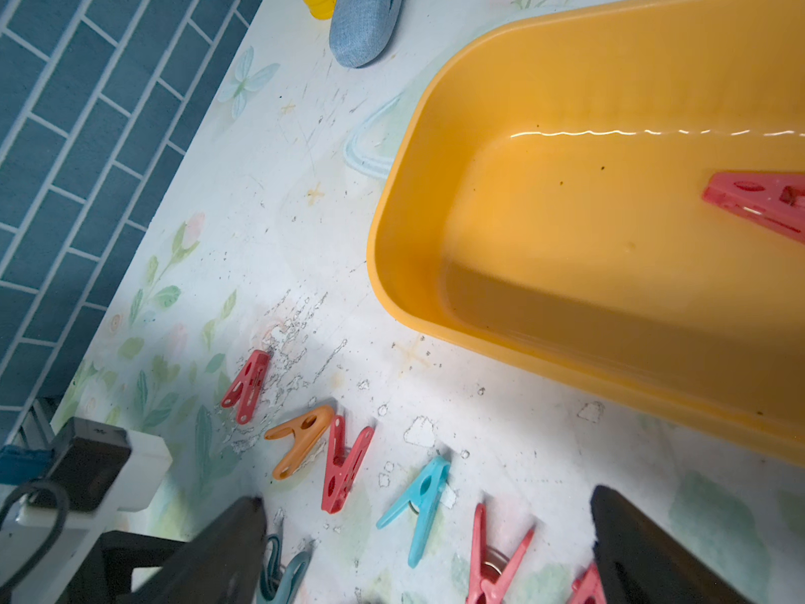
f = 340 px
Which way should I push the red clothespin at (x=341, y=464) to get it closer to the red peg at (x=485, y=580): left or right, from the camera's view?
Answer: right
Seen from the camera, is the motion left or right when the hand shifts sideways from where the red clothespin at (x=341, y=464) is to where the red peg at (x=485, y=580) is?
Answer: right
